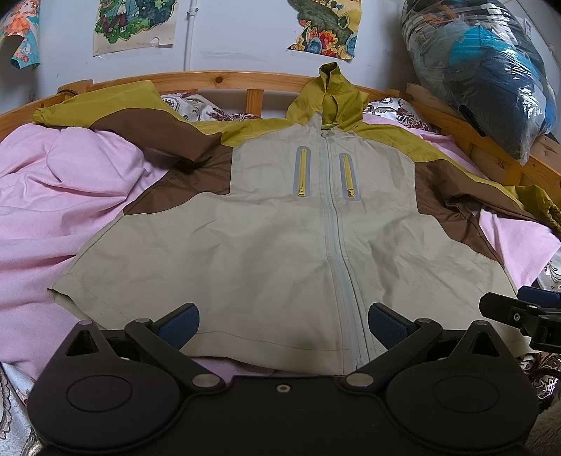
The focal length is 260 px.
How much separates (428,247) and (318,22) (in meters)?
0.787

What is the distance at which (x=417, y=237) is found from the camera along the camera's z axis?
36.4 cm

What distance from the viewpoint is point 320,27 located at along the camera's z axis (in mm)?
646

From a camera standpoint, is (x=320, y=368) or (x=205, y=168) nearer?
(x=320, y=368)

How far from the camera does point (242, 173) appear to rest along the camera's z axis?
0.451 meters

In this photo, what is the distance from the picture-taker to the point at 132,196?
349mm

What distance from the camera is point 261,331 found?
21.5cm

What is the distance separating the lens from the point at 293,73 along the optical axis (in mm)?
731

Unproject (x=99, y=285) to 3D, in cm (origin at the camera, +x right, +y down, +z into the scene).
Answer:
(-17.5, 4.0, 20.3)

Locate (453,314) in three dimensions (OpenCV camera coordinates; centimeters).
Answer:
(20.5, 8.7, 26.1)

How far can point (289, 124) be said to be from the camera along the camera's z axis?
60.5 centimetres

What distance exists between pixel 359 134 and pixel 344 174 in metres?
0.200

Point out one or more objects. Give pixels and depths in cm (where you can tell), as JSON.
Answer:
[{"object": "pink sheet", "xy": [52, 210]}, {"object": "grey zip", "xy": [336, 239], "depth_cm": 35.2}, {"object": "wooden bed rail", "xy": [217, 79], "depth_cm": 62.2}]

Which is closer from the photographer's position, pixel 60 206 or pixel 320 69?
pixel 60 206

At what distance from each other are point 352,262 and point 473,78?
23.17 inches

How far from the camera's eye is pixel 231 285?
25.0 cm

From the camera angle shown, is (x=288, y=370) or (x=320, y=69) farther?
(x=320, y=69)

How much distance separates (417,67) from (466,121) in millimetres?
242
